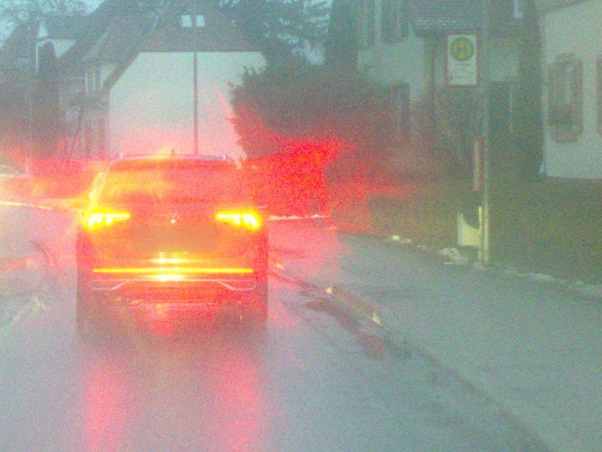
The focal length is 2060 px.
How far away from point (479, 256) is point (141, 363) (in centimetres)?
1173

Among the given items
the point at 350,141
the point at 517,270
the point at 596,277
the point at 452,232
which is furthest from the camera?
the point at 350,141

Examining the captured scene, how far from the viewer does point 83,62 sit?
2386 centimetres

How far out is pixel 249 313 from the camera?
18413 mm

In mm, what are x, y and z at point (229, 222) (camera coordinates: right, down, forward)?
(-637, -31, 18410)

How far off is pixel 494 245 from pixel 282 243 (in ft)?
37.0

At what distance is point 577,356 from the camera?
602 inches

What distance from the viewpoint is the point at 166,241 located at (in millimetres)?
18444

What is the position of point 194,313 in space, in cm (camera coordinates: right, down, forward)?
(-95, 78, 1834)

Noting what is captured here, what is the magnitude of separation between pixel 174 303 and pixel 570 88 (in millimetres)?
25708

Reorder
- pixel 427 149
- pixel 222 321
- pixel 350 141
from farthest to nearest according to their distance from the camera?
1. pixel 427 149
2. pixel 350 141
3. pixel 222 321

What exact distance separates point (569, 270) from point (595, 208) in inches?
66.3

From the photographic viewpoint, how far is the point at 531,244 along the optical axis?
2664 centimetres

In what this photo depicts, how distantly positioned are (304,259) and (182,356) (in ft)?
4.53

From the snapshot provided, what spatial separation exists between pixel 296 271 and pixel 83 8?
6586 millimetres

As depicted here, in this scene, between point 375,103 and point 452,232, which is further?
point 375,103

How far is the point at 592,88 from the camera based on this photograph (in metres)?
41.7

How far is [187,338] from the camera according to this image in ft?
60.2

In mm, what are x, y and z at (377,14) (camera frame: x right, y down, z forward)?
(2299, -6321, 62106)

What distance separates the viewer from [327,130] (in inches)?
2057

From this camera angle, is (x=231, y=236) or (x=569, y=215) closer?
(x=231, y=236)

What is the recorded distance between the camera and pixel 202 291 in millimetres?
18329

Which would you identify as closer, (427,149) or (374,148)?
(374,148)
